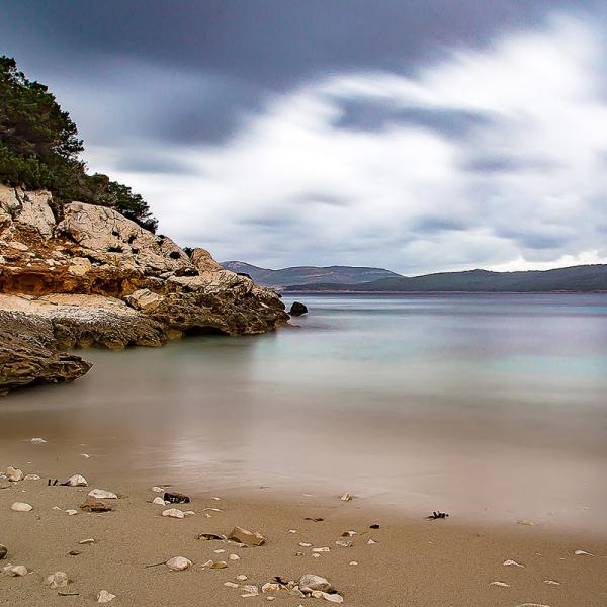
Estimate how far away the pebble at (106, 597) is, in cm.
298.6
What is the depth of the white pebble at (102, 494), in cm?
494.1
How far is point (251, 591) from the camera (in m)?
3.158
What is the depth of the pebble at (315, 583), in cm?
325.5
